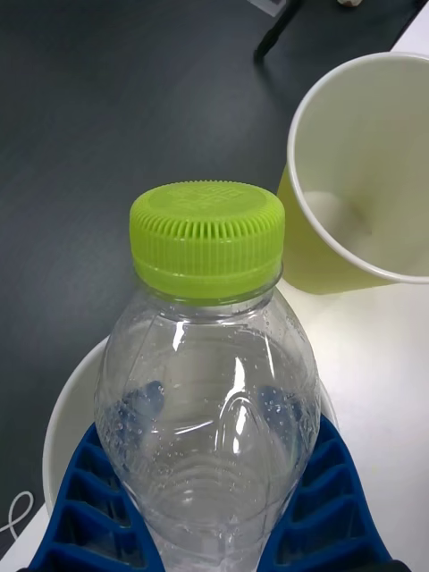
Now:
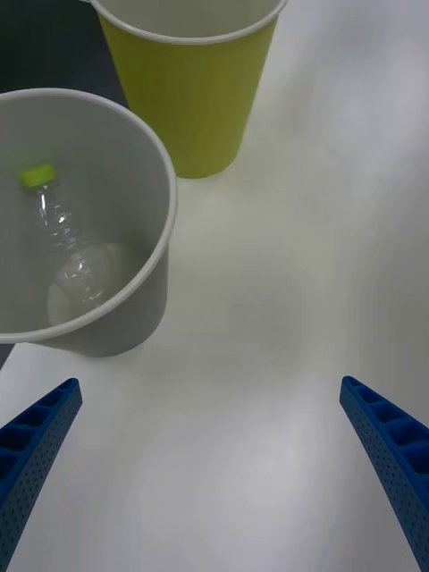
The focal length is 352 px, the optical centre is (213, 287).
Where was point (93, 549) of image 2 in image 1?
out of view
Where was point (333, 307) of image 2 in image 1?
[410, 477]
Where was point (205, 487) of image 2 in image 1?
out of view
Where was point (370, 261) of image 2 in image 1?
out of view
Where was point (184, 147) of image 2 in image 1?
[318, 285]
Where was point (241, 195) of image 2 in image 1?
[353, 326]
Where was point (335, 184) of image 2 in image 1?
out of view
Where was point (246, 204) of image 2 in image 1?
[355, 337]
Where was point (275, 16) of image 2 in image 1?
out of view
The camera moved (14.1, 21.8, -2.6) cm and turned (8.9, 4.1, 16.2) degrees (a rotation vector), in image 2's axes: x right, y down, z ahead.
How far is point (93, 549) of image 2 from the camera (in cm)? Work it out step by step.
Same point in image 1: out of view, so can't triangulate
Depth: about 37.1 cm
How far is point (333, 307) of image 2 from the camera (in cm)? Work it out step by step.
Same point in image 1: (410, 477)
Lens distortion: small
Corrected for the turn = (410, 477) rotated by (-8.9, -4.1, -16.2) degrees = (448, 478)
Shift in y = 478 - 307 = 171 px
Pixels from centre = 478 - 287 = 191 px
Depth = (focal length * move down - pixels from centre * move ahead) / shift = (352 * 21.8 - 191 * (-2.6)) / 171 = (7673.6 - (-496.6)) / 171 = 8170.2 / 171 = 47.8 cm
